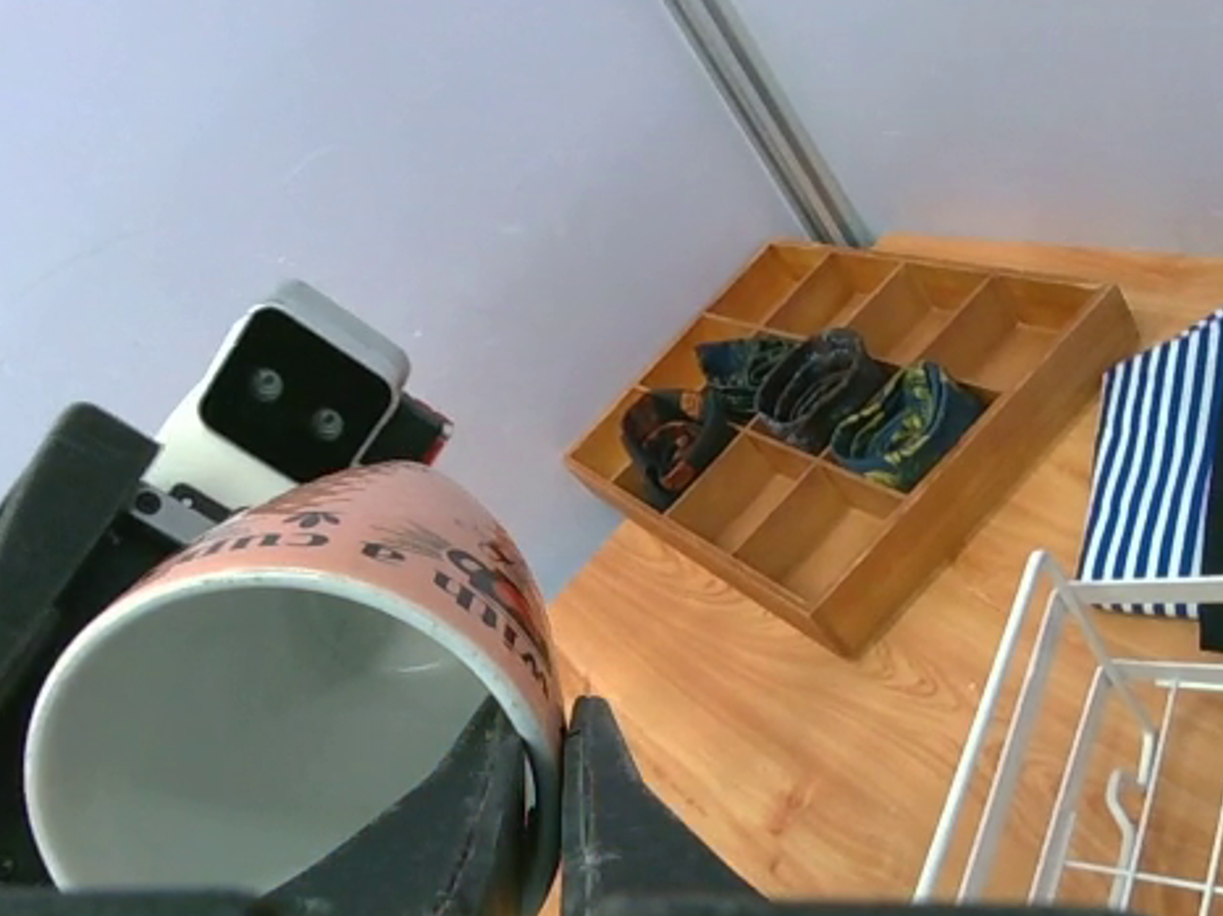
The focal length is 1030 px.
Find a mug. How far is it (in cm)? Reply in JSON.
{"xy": [290, 670], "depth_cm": 17.6}
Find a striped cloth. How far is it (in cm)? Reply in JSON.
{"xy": [1158, 423], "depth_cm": 54.1}
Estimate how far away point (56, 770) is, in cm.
13.2
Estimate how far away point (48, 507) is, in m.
0.196
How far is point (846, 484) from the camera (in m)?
0.630
